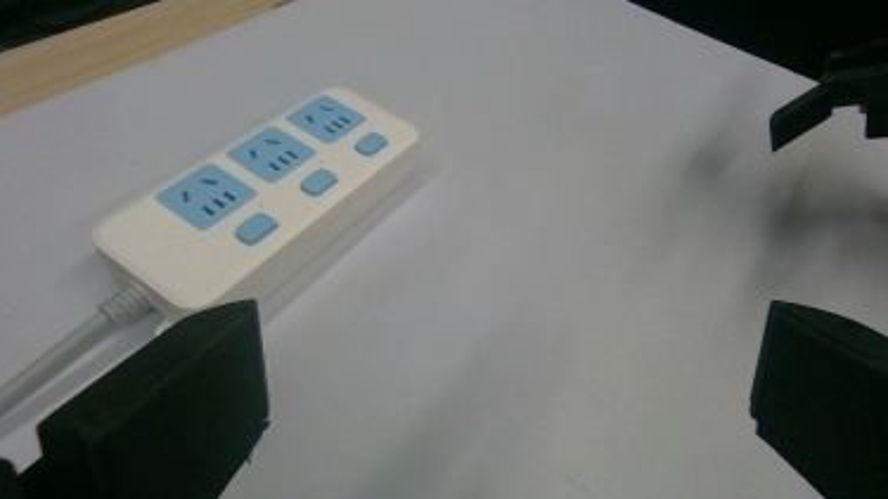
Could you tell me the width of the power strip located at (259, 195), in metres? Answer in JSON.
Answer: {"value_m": 0.077}
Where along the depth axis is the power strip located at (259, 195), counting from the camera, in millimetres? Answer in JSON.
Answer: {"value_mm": 252}
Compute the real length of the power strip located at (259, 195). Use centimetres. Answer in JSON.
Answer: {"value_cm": 16.6}
